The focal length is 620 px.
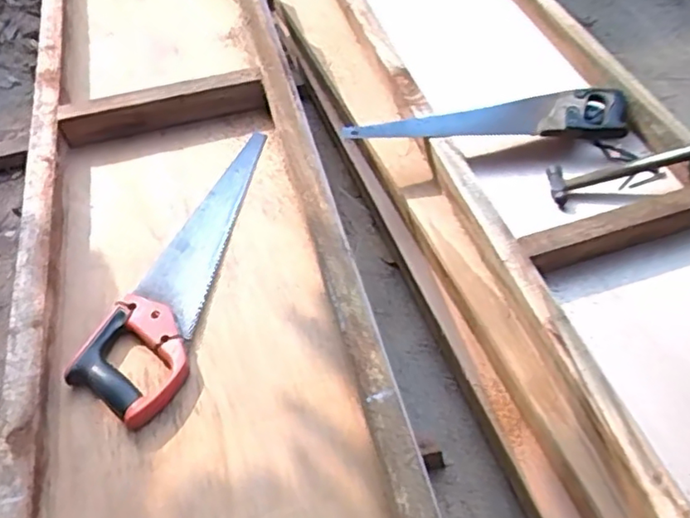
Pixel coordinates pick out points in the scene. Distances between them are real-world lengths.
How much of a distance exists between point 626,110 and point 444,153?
320 mm

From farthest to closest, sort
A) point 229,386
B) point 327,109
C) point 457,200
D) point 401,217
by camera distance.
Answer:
point 327,109 > point 401,217 > point 457,200 > point 229,386

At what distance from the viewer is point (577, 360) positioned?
30.58 inches

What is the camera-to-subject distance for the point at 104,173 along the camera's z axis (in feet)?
3.187

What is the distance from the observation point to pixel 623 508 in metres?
0.724

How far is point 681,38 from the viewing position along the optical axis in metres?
1.499

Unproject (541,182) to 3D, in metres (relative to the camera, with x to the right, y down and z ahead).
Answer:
(0.327, -0.127, 1.025)

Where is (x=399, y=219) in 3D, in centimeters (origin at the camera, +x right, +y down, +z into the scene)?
(9.9, -7.2, 113.1)

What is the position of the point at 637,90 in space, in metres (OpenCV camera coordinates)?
(0.502, -0.288, 1.061)

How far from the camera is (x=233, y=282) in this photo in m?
0.813

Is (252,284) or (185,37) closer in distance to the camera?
(252,284)

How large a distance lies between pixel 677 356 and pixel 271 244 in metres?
0.558

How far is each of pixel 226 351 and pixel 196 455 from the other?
0.418 feet

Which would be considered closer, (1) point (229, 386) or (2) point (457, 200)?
(1) point (229, 386)

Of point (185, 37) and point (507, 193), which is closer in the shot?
point (507, 193)

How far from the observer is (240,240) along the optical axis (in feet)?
2.838

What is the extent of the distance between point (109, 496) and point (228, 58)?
0.812 m

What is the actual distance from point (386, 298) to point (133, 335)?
21.47 inches

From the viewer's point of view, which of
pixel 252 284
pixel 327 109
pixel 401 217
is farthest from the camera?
pixel 327 109

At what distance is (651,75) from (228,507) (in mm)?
1398

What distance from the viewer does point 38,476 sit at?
61.4 centimetres

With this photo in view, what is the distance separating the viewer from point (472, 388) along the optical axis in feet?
3.078

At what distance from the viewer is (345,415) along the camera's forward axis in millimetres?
681
